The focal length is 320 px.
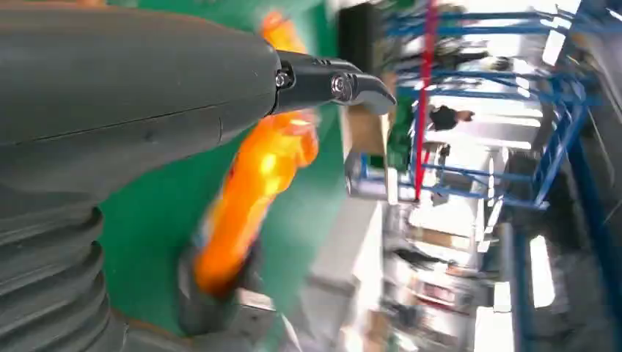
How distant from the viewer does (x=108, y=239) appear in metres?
0.35

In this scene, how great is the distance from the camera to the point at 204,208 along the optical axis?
0.48m

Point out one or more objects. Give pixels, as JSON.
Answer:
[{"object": "held bottle", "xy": [253, 190]}]
